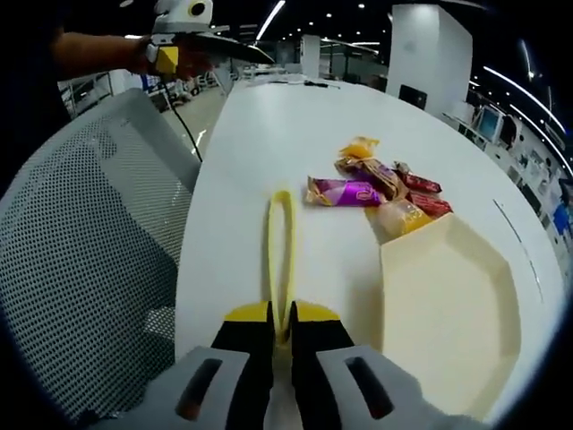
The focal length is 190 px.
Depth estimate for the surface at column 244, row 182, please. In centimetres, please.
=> Maybe 21.6 cm.
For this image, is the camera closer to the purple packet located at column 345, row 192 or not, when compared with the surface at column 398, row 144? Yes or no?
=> Yes
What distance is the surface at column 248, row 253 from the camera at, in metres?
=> Its depth is about 0.150 m.
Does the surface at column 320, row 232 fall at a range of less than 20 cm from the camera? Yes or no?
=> Yes
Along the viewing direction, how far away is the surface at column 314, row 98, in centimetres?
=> 58.4 cm, roughly.
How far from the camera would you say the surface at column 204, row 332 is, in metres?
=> Roughly 0.103 m from the viewpoint.
